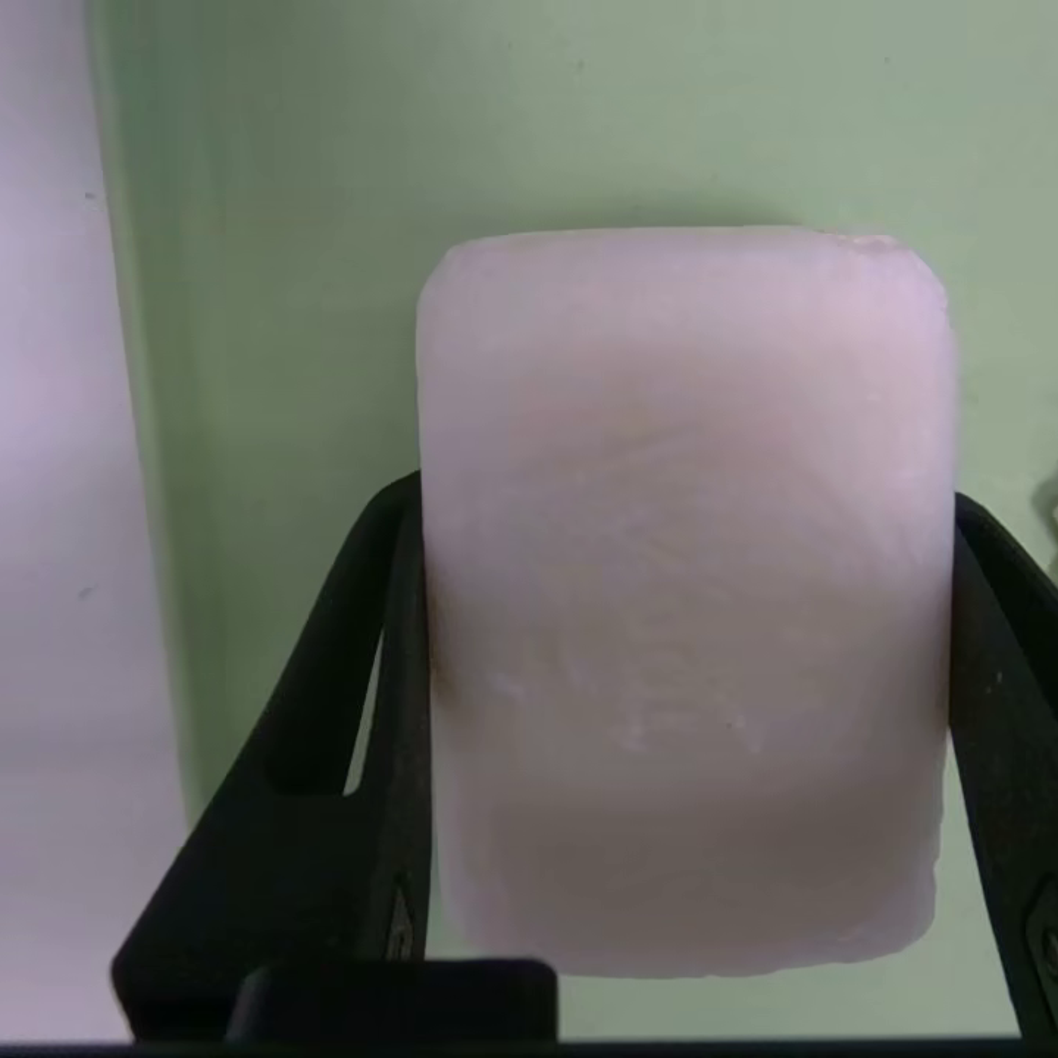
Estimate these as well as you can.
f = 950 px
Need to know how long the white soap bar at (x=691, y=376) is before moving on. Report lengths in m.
That's around 0.089m.
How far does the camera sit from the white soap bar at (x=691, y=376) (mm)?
About 107mm from the camera.
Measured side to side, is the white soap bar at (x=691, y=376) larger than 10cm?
nope
